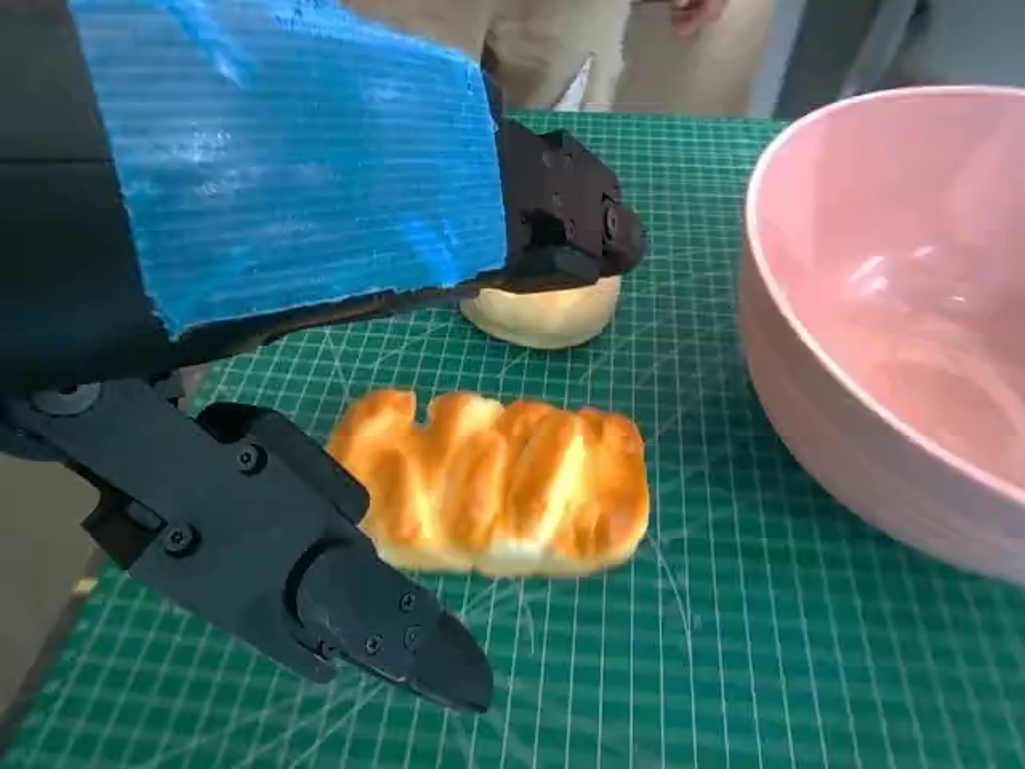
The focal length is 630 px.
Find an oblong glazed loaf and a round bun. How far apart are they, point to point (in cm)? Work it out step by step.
Oblong glazed loaf: at (498, 486), depth ~ 19.8 cm
Round bun: at (543, 313), depth ~ 25.7 cm
Gap across the image ~ 6.4 cm
Depth gap = 25.7 - 19.8 = 5.9 cm
Straight-line distance = sqrt(gap across the image**2 + depth gap**2) = sqrt(6.4**2 + 5.9**2) = 8.7 cm
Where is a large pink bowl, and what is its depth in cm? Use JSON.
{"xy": [897, 321], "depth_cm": 27.6}
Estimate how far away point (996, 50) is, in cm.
83.2
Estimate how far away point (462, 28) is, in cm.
55.5
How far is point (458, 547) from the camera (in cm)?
19.6
